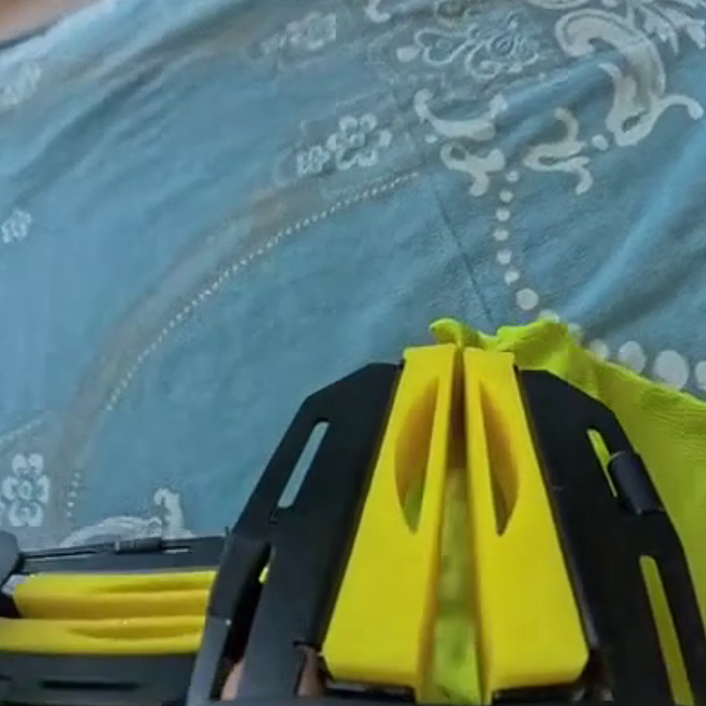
Measured from the camera, point (x=443, y=280) is 254 mm away.
Measured from the camera, point (x=567, y=153) is 262 mm away.
Measured from the camera, point (x=6, y=405) is 286 mm away.
